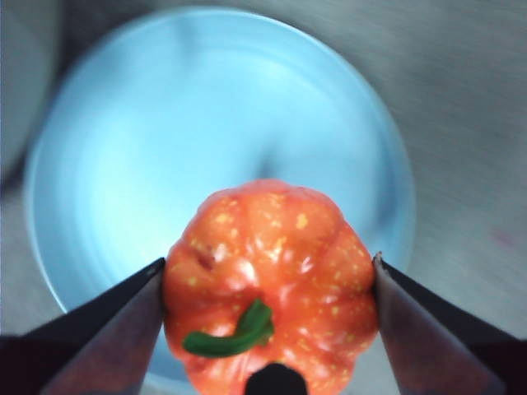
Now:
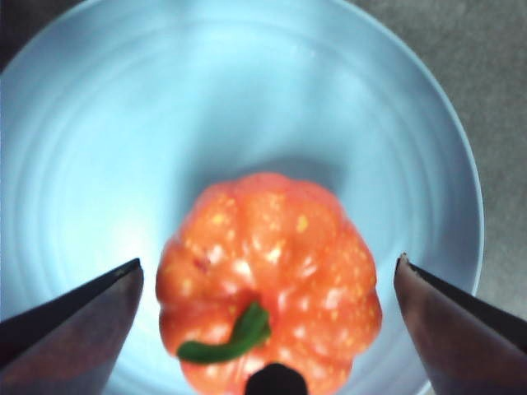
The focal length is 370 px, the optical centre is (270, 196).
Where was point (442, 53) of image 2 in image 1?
[380, 68]
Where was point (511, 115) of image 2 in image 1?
[433, 111]
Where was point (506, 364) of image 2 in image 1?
on the gripper
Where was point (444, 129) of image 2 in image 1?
[378, 119]
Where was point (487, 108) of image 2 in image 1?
[415, 106]
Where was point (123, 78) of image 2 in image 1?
[150, 90]
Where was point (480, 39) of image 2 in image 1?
[407, 57]
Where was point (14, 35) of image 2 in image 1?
[69, 62]
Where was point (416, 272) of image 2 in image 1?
on the gripper
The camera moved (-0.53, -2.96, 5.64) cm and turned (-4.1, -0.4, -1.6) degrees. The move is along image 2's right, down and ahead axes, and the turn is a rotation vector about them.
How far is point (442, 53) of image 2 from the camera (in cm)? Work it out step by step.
Match in image 1: (380, 68)
Lens distortion: small
Corrected for the turn = (380, 68) rotated by (4.1, 0.4, 1.6) degrees = (390, 41)
Parallax in x = 390 − 442 = -52 px
Pixels from centre = 390 − 270 = 120 px
Depth = (focal length × move right − pixels from centre × move ahead) / parallax = (370 × (-0.53) − 120 × 5.64) / (-52) = (-196.1 − 676.8) / (-52) = -872.9 / (-52) = 16.8 cm
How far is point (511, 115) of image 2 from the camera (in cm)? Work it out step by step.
Match in image 1: (433, 111)
Lens distortion: small
Corrected for the turn = (433, 111) rotated by (4.1, 0.4, 1.6) degrees = (442, 87)
Parallax in x = 442 − 511 = -69 px
Pixels from centre = 442 − 270 = 172 px
Depth = (focal length × move right − pixels from centre × move ahead) / parallax = (370 × (-0.53) − 172 × 5.64) / (-69) = (-196.1 − 970.08) / (-69) = -1166.18 / (-69) = 16.9 cm
